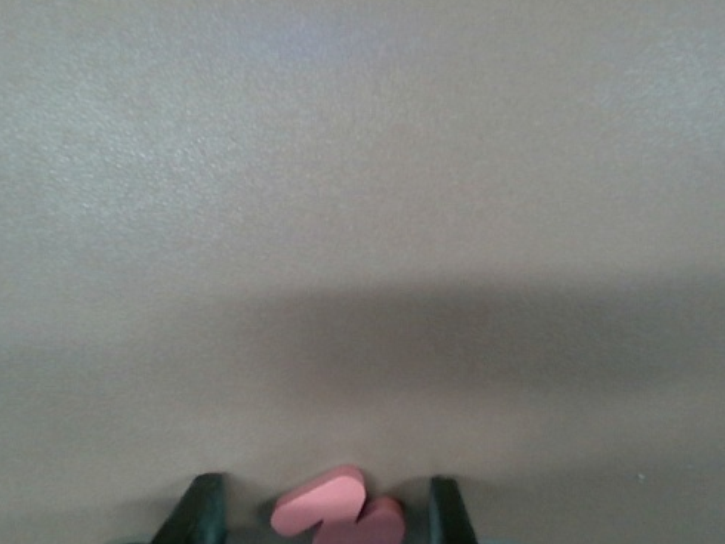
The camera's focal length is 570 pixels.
**I'm checking: the spot at column 344, row 56 further than 14 inches from the camera?**
No.

**please estimate depth for the spot at column 68, row 59
Tell me briefly.**
Roughly 5.8 inches from the viewpoint.

**Please tell me the depth of the spot at column 278, row 257 as seen from the camera. Tell me briefly.**
Estimated at 5.9 inches.

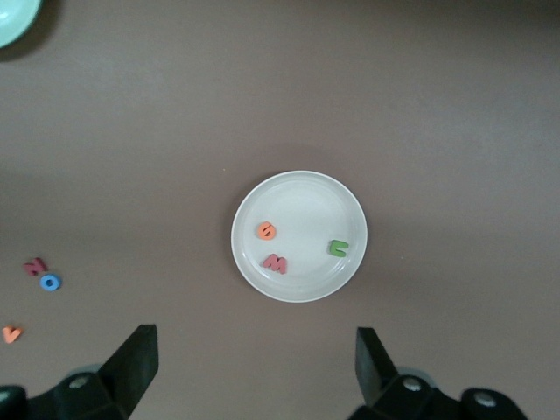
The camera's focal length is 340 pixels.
**I'm checking: the spot at column 269, row 172 further than 38 inches from the camera?**
No.

**please estimate depth for the spot at column 406, row 354
Tell me briefly.**
Roughly 22.4 inches from the viewpoint.

**Please tell me the depth of the spot at column 542, row 310 as seen from the camera. Tell me briefly.**
Estimated at 22.4 inches.

